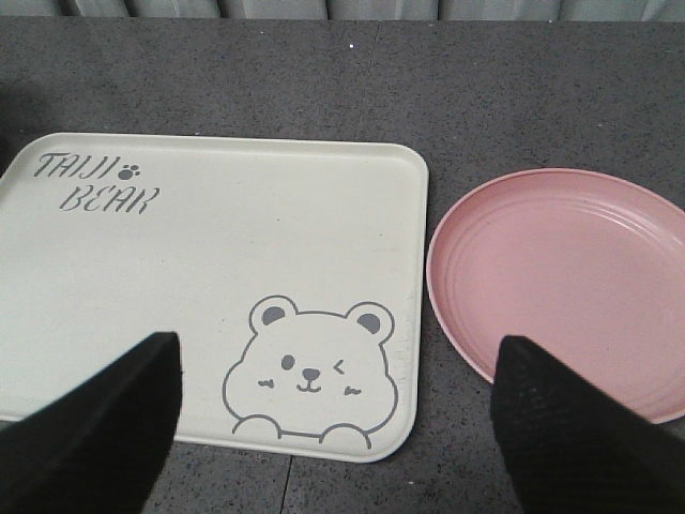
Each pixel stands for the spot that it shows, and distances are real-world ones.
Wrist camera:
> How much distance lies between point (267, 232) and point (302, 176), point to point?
About 6.7 cm.
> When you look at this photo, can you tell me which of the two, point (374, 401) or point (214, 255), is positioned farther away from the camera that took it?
Point (214, 255).
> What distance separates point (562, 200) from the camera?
About 41.4 cm.
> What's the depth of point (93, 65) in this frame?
About 61.0 cm.
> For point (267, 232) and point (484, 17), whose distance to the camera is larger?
Point (484, 17).
